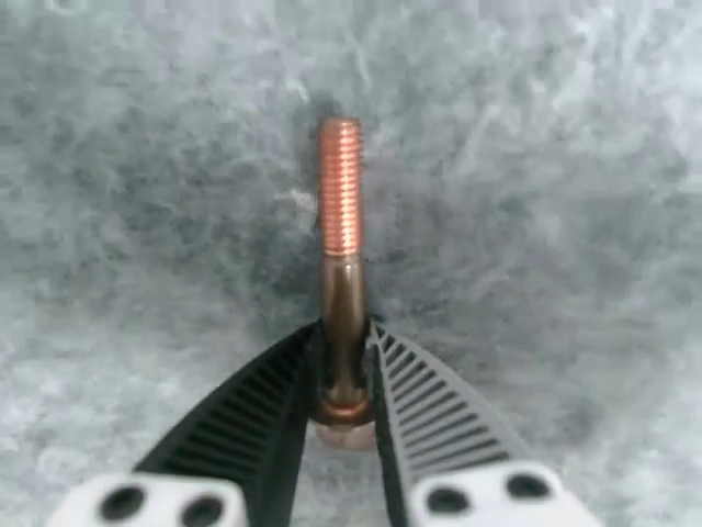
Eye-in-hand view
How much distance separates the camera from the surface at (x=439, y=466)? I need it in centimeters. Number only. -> 7.9
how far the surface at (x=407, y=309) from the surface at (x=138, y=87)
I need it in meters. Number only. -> 0.076
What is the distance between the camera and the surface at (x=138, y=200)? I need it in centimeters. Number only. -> 11.1
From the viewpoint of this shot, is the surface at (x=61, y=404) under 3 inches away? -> no
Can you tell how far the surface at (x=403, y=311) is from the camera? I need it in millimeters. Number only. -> 119
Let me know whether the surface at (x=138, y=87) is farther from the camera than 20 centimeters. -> no
